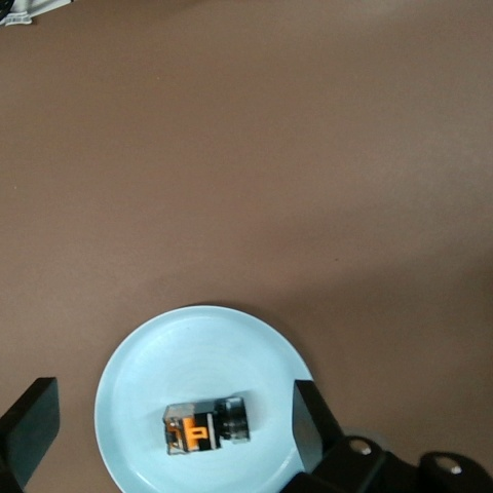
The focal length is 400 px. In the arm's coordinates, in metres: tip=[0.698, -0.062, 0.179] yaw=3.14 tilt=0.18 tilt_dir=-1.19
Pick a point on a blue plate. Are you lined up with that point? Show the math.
Blue plate: pixel (195, 353)
Where the gripper would land: (203, 340)
Offset right in the image ≈ -0.008 m
Offset up in the image ≈ -0.011 m
Image right, in the arm's axes = (cos(yaw), sin(yaw)) = (cos(3.14), sin(3.14)) = (-1.000, 0.002)
Image up, in the arm's axes = (-sin(yaw), cos(yaw)) = (-0.002, -1.000)
Move = offset right * image right + offset up * image up = -0.008 * (-1.000, 0.002) + (-0.011) * (-0.002, -1.000) = (0.008, 0.011) m
Goal = tip + move = (0.698, -0.062) + (0.008, 0.011) = (0.706, -0.051) m
Distance to move = sqrt(0.008^2 + 0.011^2) = 0.014 m
Lined up (within 0.02 m)? 0.014 < 0.02, so yes
